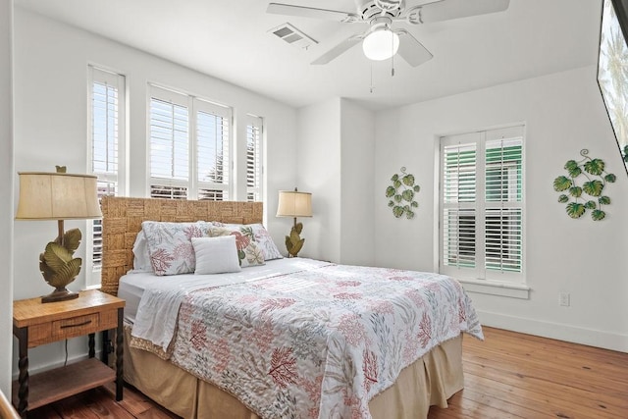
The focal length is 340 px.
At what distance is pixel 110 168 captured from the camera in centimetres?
288

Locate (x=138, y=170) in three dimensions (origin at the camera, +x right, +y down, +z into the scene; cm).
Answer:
(-157, -35, 302)

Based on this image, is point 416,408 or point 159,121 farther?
point 159,121

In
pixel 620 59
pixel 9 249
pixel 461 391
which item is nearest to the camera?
pixel 620 59

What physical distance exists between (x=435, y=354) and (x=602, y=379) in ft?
5.07

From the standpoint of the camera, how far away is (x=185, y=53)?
10.0 ft

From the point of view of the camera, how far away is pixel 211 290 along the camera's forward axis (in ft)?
6.91

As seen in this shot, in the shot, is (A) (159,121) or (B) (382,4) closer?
(B) (382,4)

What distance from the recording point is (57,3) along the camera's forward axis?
92.7 inches

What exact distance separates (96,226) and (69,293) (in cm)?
66

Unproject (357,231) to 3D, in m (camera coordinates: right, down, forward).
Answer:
(0.58, 0.29, 4.46)

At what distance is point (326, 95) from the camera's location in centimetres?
413

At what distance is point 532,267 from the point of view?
11.7ft

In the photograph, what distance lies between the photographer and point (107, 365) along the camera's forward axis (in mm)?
2537

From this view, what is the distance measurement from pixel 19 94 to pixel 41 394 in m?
1.98

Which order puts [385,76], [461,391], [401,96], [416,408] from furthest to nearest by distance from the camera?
[401,96] > [385,76] > [461,391] > [416,408]

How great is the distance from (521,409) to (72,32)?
4.19 m

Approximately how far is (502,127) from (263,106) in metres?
2.81

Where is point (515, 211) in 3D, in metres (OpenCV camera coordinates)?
(2.26, 0.02, 3.78)

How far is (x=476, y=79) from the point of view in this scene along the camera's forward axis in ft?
11.8

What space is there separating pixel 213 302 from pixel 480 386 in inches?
79.6

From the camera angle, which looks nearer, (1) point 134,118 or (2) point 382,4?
(2) point 382,4

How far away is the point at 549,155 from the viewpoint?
3.49 m
